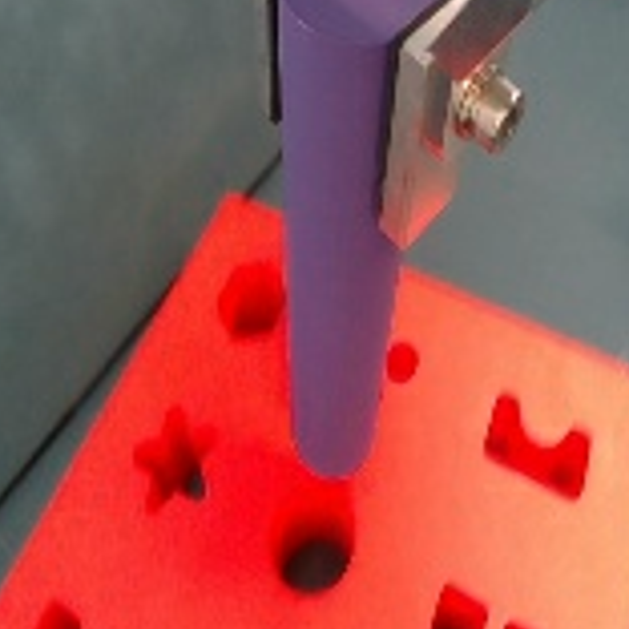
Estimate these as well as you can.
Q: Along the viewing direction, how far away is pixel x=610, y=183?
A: It's 0.401 metres away.
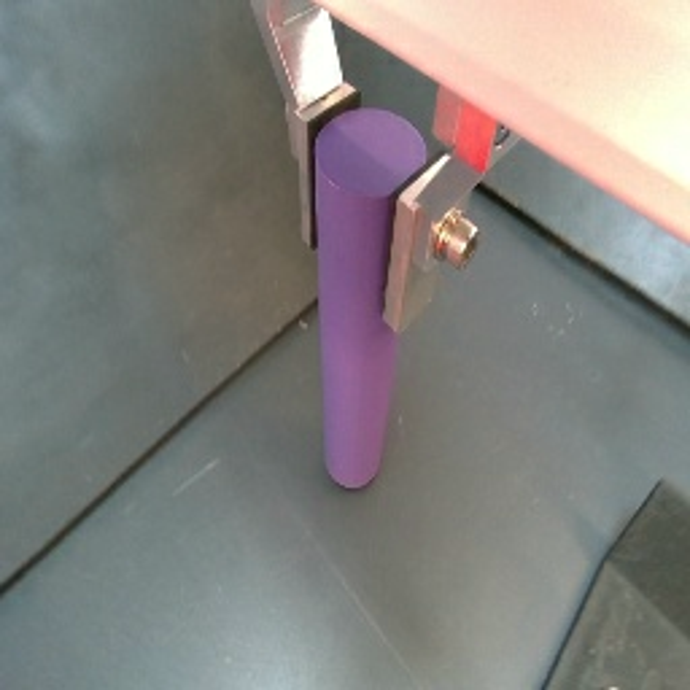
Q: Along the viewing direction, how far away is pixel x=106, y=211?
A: It's 0.232 metres away.
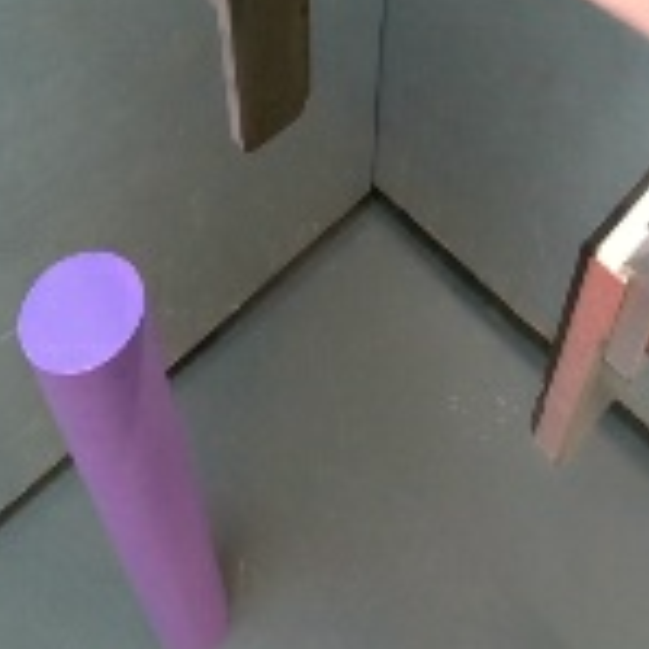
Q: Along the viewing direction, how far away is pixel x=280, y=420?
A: It's 0.345 metres away.
